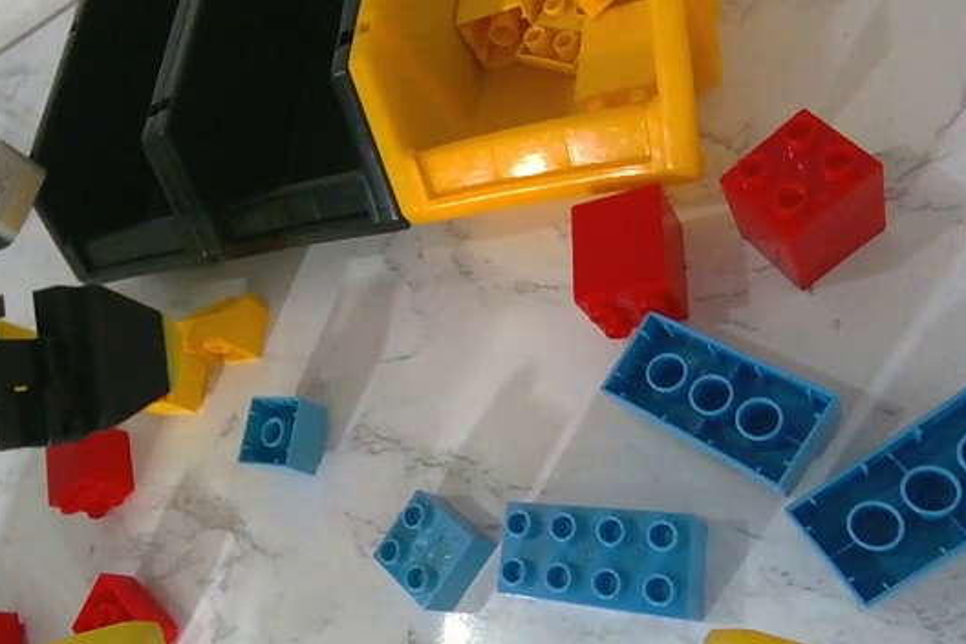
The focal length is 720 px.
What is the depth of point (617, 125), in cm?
24.5
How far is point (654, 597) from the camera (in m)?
0.214
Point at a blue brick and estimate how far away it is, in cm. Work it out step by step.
Pixel: (762, 418)
Edge pixels: (630, 346), (820, 449)
Span in pixels = sqrt((820 - 630)**2 + (449 - 346)**2) = 216 px
Real span ~ 6.5 cm
Distance = focal length * real span / span in pixels = 720 * 6.5 / 216 = 21.7 cm
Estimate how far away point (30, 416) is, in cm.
28.4
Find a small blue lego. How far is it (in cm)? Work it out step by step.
Pixel: (286, 434)
Edge pixels: (248, 426), (323, 438)
Span in pixels = sqrt((323 - 248)**2 + (438 - 426)**2) = 76 px
Real span ~ 3.6 cm
Distance = focal length * real span / span in pixels = 720 * 3.6 / 76 = 34.1 cm
